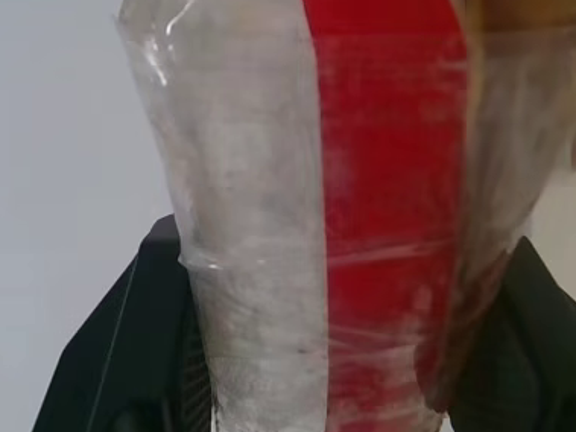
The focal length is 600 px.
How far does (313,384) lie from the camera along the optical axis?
7.4cm

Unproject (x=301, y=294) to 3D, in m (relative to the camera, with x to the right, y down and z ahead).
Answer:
(0.001, 0.008, 0.067)

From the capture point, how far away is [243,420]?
0.265 feet

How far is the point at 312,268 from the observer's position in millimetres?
65

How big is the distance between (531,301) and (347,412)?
0.085 feet

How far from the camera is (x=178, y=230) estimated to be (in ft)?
0.26

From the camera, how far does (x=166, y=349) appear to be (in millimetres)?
63

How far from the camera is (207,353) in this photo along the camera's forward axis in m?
0.07

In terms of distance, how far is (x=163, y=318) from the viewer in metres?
0.07

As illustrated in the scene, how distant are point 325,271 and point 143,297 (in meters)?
0.02

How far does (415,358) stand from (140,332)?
0.103 feet

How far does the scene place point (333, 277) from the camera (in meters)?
0.07

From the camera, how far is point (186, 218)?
0.07m

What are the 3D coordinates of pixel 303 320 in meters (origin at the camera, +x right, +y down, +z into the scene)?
(0.002, 0.012, 0.068)

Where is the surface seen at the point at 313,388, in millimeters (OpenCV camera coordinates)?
(3, 21, 74)

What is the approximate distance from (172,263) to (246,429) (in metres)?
0.03
